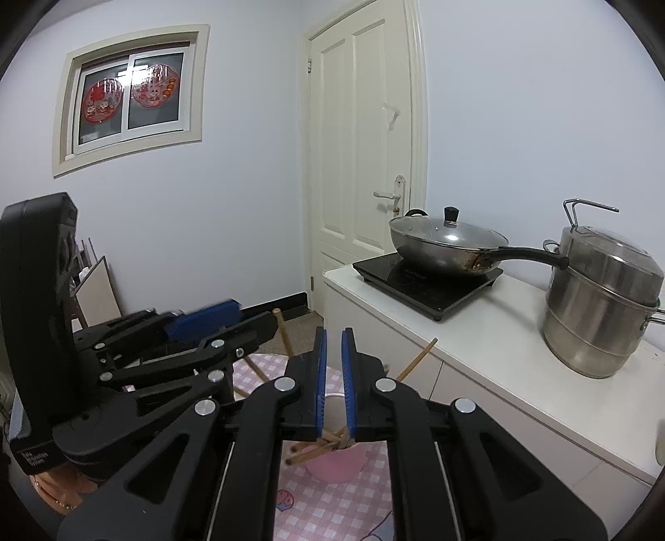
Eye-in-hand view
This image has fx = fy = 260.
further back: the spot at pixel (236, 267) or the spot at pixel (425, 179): The spot at pixel (236, 267).
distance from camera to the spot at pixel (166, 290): 140.6 centimetres.
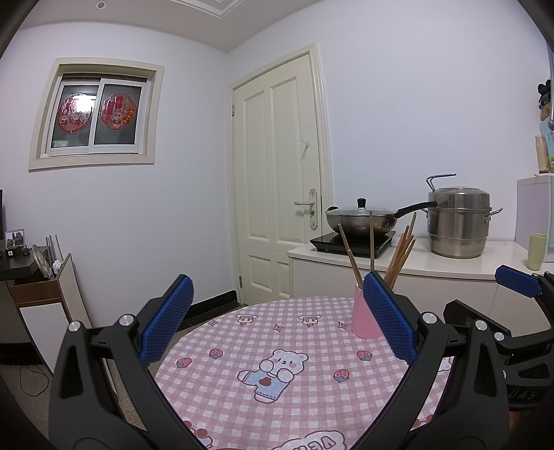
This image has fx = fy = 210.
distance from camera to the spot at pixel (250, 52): 156.1 centimetres.
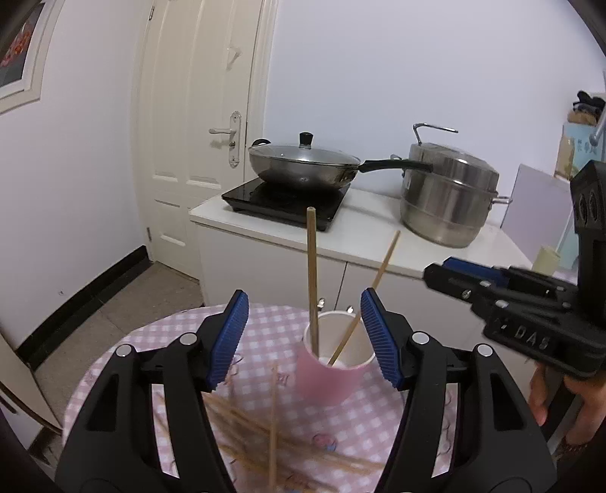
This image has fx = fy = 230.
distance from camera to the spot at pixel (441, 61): 57.0 centimetres.
